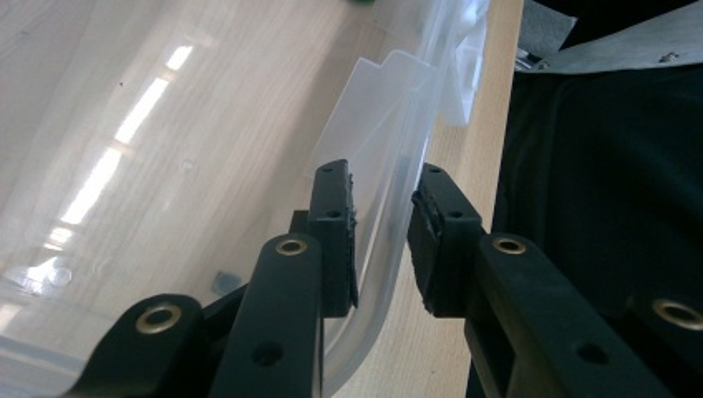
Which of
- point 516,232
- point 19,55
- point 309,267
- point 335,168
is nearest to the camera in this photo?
point 309,267

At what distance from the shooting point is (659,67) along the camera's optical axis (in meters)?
0.270

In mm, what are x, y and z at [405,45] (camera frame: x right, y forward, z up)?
(38, 242, 103)

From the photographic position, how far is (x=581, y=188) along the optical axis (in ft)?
0.772

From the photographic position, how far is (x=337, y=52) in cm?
22.2

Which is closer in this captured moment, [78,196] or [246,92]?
[78,196]

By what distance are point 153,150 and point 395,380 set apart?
0.520ft

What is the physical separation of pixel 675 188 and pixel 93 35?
1.062ft

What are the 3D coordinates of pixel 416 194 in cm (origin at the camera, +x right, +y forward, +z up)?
(1.8, 9.5, 0.1)

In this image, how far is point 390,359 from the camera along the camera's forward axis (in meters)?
0.173

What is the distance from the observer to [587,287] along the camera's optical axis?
0.210m

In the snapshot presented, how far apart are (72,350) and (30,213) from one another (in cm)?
5.9

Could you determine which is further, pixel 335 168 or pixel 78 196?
pixel 78 196

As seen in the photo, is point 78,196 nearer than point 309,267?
No

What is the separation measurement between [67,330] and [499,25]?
0.329 metres

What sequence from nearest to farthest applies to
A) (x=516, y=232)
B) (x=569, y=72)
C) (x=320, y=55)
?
(x=320, y=55) < (x=516, y=232) < (x=569, y=72)

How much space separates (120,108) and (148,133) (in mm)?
18

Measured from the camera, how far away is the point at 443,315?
0.285 ft

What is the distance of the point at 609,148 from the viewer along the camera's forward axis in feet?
0.777

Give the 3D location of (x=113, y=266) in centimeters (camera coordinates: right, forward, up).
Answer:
(-9.9, 14.9, -2.8)

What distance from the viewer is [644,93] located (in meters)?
0.252

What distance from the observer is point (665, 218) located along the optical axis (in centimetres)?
20.1

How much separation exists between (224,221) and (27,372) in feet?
0.288
